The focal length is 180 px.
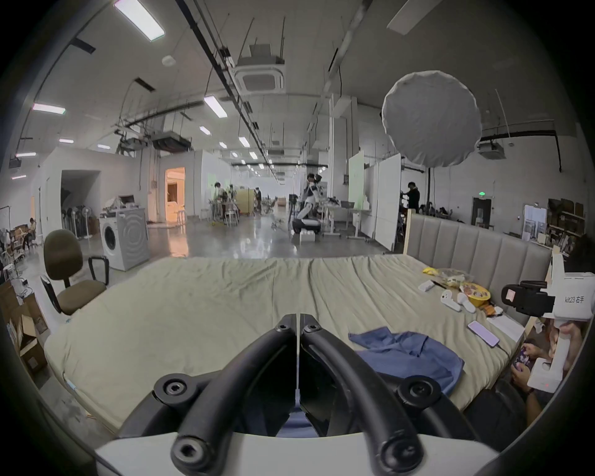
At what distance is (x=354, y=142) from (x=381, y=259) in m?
5.828

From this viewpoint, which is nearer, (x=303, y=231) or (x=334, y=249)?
(x=334, y=249)

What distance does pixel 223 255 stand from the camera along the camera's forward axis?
276.2 centimetres

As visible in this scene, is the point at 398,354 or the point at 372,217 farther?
the point at 372,217

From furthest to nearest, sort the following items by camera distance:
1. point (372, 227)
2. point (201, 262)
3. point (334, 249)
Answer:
1. point (372, 227)
2. point (334, 249)
3. point (201, 262)

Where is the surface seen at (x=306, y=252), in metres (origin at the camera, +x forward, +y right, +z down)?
(3.005, 0.157, 0.238)

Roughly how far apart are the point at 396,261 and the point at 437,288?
1.405 feet

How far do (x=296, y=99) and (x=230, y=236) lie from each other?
5612 mm

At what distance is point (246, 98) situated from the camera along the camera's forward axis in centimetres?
523.6

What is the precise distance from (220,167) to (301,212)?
490.7cm

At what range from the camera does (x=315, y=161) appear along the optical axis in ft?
22.797

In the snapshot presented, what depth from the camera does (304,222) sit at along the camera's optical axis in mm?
4181

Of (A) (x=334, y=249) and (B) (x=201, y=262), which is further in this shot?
(A) (x=334, y=249)

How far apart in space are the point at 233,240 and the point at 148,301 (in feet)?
10.772

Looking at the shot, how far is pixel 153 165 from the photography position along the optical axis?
517.7cm

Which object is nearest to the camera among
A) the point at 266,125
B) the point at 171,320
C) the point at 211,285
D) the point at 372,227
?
the point at 171,320

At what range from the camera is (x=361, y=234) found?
173.76 inches

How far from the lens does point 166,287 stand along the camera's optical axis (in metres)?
0.691

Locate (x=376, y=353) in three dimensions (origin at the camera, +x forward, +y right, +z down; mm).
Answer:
(404, 225, 329)

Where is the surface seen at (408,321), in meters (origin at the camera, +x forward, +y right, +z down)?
(0.530, 0.413, 0.311)

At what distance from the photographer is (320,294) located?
752 mm

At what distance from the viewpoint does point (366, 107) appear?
5.457 m

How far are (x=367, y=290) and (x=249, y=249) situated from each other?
2655mm
